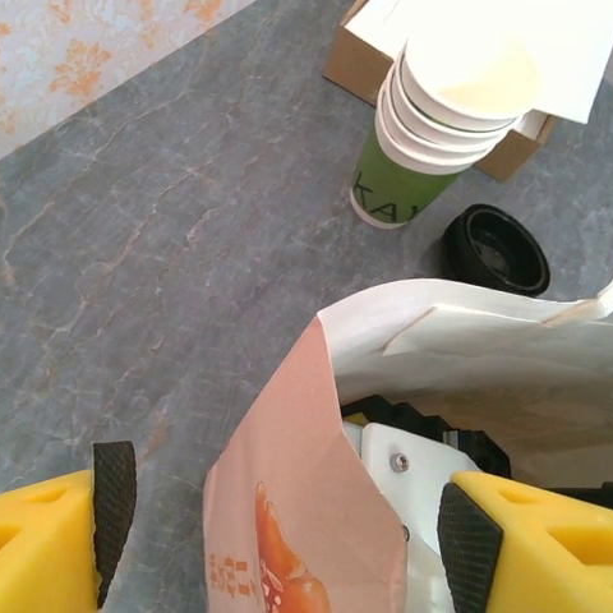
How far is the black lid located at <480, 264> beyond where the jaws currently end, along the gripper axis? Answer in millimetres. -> That'd be 293 mm.
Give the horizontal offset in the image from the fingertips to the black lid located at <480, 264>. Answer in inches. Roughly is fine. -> From here, 6 in to the right.
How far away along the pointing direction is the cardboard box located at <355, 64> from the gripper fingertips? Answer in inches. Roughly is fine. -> 17 in.
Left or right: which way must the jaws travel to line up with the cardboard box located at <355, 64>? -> Easy: right.
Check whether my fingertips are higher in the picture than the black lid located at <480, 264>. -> No.
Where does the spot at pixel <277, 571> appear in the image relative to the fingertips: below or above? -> The spot at pixel <277, 571> appears below the fingertips in the image.
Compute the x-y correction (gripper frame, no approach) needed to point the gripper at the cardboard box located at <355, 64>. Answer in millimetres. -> It's 66 mm to the right and 73 mm up in the gripper's frame.
